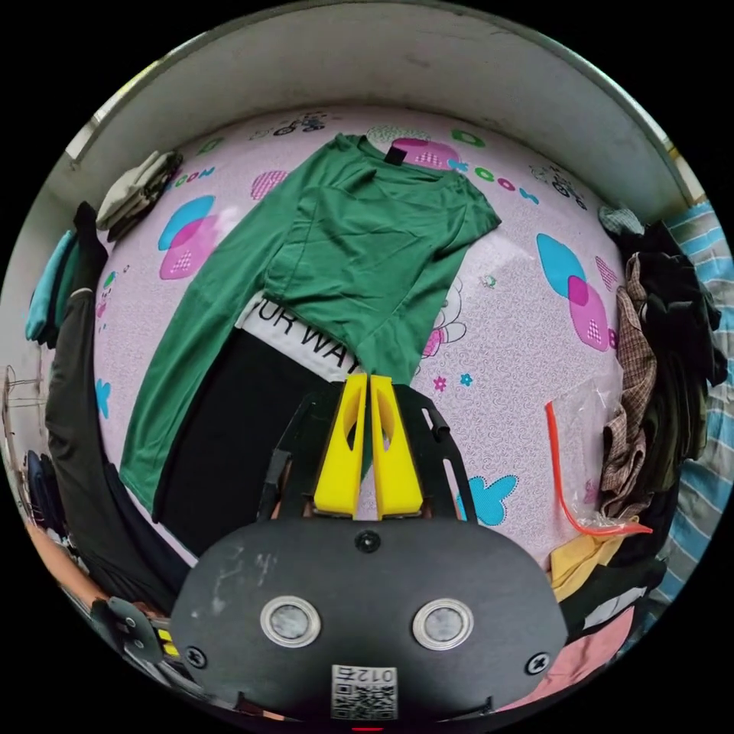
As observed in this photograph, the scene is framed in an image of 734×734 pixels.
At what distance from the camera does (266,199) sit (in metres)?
0.224

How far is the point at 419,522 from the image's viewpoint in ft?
0.155

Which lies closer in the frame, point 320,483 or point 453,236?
point 320,483

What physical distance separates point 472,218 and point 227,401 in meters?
0.390

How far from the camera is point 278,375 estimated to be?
215mm

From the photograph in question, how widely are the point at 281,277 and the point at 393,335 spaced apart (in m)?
0.137

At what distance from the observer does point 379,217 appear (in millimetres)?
228

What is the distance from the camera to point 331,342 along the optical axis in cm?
21.9

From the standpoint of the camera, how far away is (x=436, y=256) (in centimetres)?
21.9

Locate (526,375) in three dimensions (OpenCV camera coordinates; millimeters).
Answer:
(193, 3, 221)

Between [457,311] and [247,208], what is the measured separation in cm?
33.8

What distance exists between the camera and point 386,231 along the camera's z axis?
0.740 ft

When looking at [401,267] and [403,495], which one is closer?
[403,495]

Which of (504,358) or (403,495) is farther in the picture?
(504,358)

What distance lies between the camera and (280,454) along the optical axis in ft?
0.232

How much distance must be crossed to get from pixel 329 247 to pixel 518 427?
0.309 metres

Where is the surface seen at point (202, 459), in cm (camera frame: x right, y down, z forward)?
(-20.2, 10.5, 20.2)

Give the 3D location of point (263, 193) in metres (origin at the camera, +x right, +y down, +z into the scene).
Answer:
(-0.165, -0.282, 0.241)

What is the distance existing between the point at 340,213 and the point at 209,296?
0.195 m

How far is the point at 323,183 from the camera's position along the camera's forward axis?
0.232 m

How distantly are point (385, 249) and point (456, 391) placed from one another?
6.98 inches
